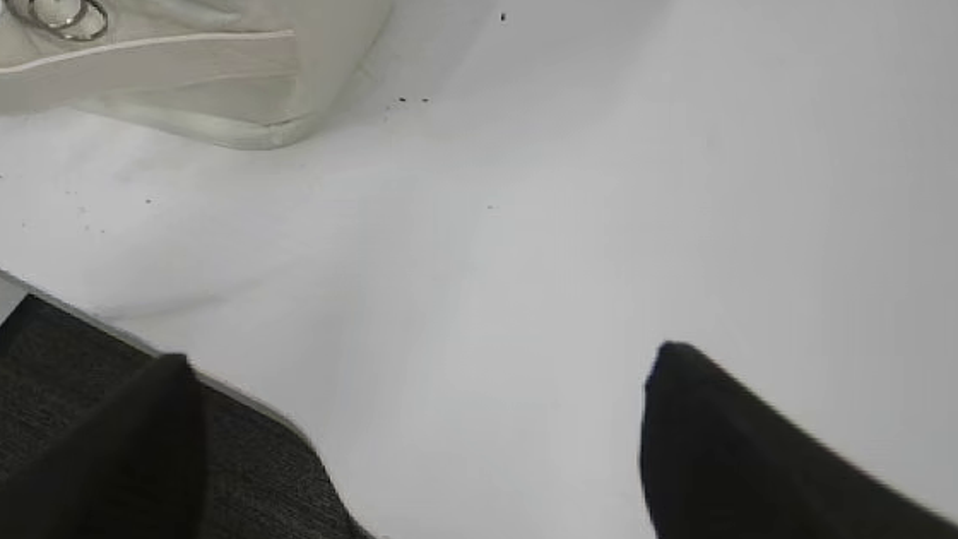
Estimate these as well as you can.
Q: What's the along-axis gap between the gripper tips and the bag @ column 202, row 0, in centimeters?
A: 22.9
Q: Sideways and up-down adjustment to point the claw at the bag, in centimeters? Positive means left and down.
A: +8.0, -2.5
